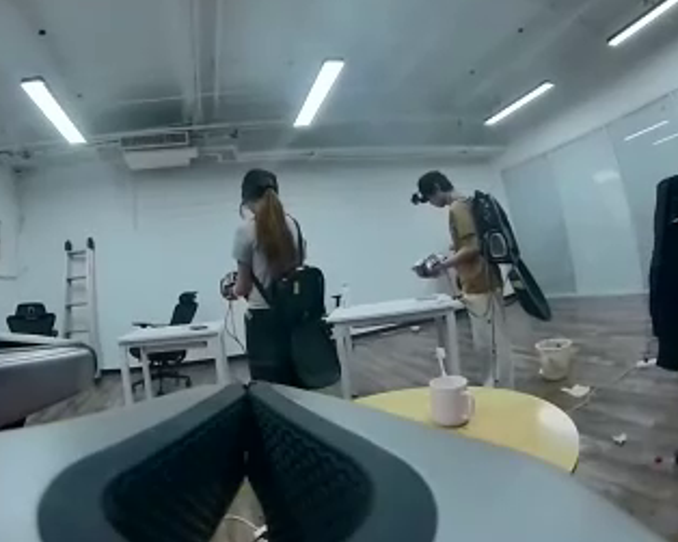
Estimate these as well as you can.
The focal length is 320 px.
Of pixel (7, 48) and pixel (394, 132), which lies nearer to the camera? Format: JSON
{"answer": "pixel (7, 48)"}
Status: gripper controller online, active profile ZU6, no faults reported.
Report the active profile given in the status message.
ZU6
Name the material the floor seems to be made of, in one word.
Wood
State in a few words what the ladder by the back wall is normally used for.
Climbing to reach high places
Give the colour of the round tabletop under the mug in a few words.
Yellow
Which of the table at (523, 426) or pixel (139, 225) is the shorter distance from the camera? Format: JSON
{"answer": "table at (523, 426)"}
